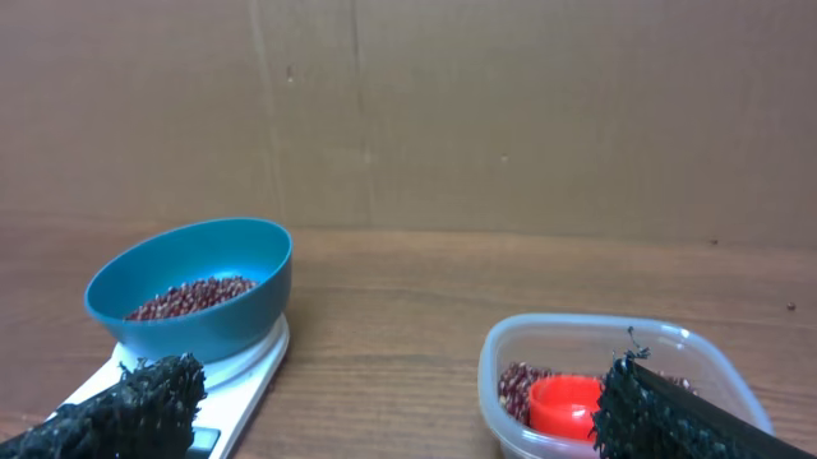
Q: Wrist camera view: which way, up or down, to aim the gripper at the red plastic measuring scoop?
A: down
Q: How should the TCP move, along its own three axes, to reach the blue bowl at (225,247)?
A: left: 19.4 cm / down: 13.1 cm / forward: 31.8 cm
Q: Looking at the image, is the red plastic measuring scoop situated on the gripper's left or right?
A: right
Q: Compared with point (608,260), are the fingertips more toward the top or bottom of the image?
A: bottom
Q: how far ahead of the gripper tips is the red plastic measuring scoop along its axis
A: about 14.5 cm
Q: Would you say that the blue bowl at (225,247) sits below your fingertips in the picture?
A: no
